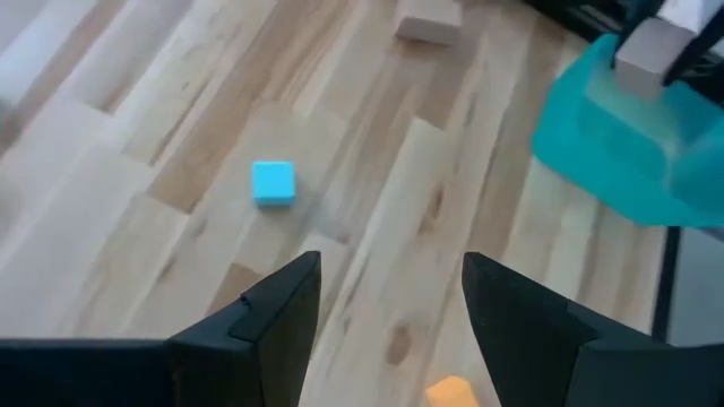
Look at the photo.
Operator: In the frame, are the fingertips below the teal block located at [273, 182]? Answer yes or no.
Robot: Yes.
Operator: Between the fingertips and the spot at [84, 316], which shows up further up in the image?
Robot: The fingertips.
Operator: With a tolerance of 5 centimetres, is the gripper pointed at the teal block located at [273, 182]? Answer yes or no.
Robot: No.
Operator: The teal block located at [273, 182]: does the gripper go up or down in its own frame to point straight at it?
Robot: Down.
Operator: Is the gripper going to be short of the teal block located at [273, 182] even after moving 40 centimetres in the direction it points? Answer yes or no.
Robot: No.
